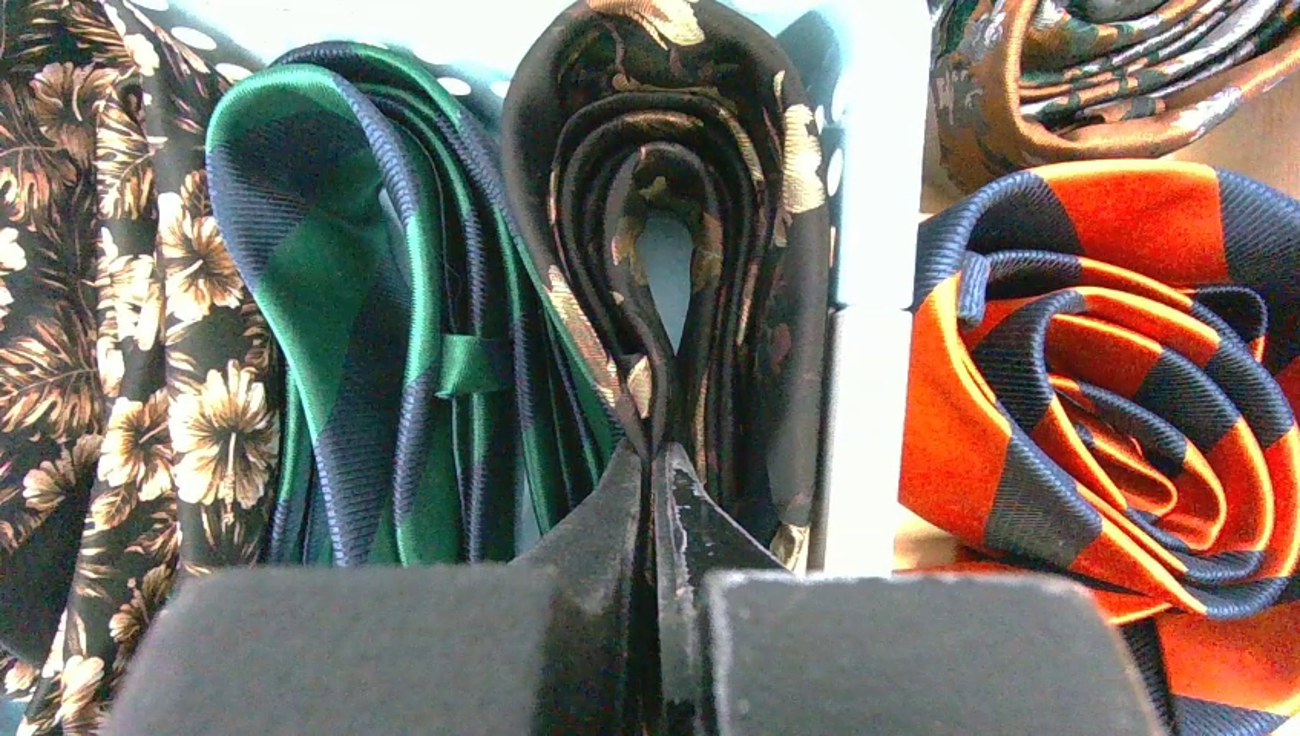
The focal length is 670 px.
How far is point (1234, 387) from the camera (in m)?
0.137
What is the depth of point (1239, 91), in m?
0.128
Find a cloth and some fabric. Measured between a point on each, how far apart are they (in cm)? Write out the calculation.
Cloth: at (656, 118), depth: about 14.3 cm
Fabric: at (1103, 437), depth: about 15.7 cm
Difference across the image: about 12.8 cm
Depth difference = 15.7 - 14.3 = 1.4 cm
Total distance = sqrt(difference across the image^2 + depth difference^2) = sqrt(12.8^2 + 1.4^2) = 12.9 cm
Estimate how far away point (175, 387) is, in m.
0.134
